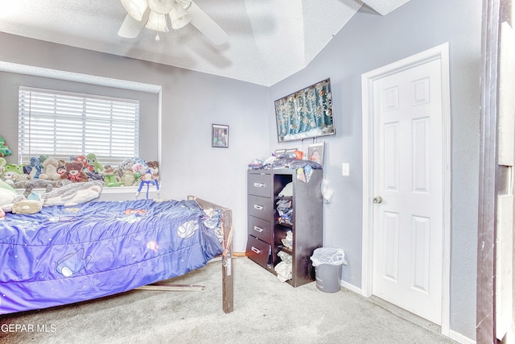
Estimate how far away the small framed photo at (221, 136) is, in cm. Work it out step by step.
Edges: (220, 124), (220, 147)
Real span ≈ 32.3 cm
Span in pixels = 147 − 124 = 23 px
Focal length ≈ 250 px
Distance from the camera = focal length × real span ÷ span in pixels = 250 × 32.3 ÷ 23 = 351.1 cm
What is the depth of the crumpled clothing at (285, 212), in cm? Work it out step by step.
Edges: (284, 199), (284, 223)
Real span ≈ 26.9 cm
Span in pixels = 223 − 199 = 24 px
Distance from the camera = focal length × real span ÷ span in pixels = 250 × 26.9 ÷ 24 = 280.2 cm
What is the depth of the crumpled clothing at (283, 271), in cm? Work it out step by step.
Edges: (283, 261), (283, 282)
Real span ≈ 22.4 cm
Span in pixels = 282 − 261 = 21 px
Distance from the camera = focal length × real span ÷ span in pixels = 250 × 22.4 ÷ 21 = 266.7 cm
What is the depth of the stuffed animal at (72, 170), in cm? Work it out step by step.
Edges: (60, 177), (87, 177)
Real span ≈ 30.3 cm
Span in pixels = 87 − 60 = 27 px
Distance from the camera = focal length × real span ÷ span in pixels = 250 × 30.3 ÷ 27 = 280.6 cm
